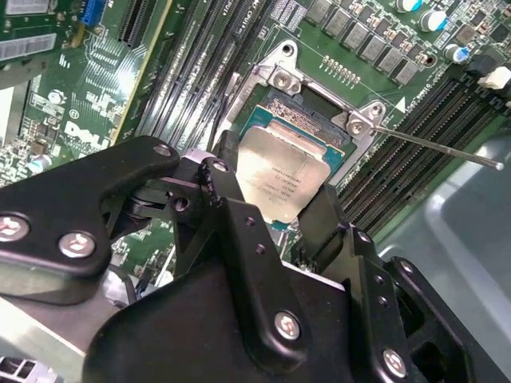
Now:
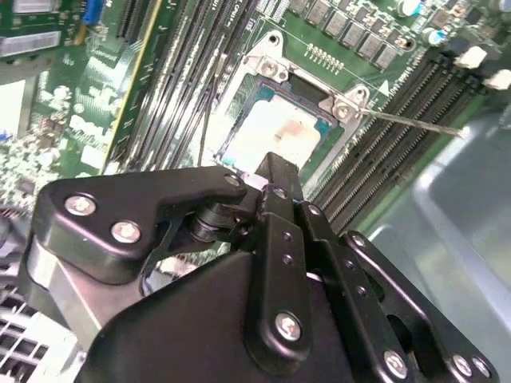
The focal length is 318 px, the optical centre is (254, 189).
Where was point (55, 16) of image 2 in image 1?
[51, 17]
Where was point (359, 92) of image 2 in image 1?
[375, 108]
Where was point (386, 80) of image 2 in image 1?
[403, 97]
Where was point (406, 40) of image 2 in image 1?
[427, 56]
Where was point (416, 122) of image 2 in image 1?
[432, 141]
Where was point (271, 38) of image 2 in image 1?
[285, 48]
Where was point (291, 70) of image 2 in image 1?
[304, 83]
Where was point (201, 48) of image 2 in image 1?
[209, 55]
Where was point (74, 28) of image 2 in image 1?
[72, 30]
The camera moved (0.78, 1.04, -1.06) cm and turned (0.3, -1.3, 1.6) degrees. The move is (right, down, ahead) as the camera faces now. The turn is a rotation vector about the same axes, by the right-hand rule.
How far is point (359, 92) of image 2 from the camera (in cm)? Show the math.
In image 1: (375, 108)
Lens distortion: small
Corrected for the turn = (375, 108) rotated by (-0.3, 1.3, -1.6) degrees = (381, 106)
Disparity in x = 381 - 359 = 22 px
Pixels from centre = 381 - 254 = 127 px
Depth = (focal length × move right - pixels from centre × move ahead) / disparity = (318 × 0.78 - 127 × (-1.06)) / 22 = (248.04 - (-134.62)) / 22 = 382.66 / 22 = 17.4 cm
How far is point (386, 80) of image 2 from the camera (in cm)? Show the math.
In image 1: (403, 97)
Lens distortion: small
Corrected for the turn = (403, 97) rotated by (-0.3, 1.3, -1.6) degrees = (409, 94)
Disparity in x = 409 - 386 = 23 px
Pixels from centre = 409 - 254 = 155 px
Depth = (focal length × move right - pixels from centre × move ahead) / disparity = (318 × 0.78 - 155 × (-1.06)) / 23 = (248.04 - (-164.3)) / 23 = 412.34 / 23 = 17.9 cm
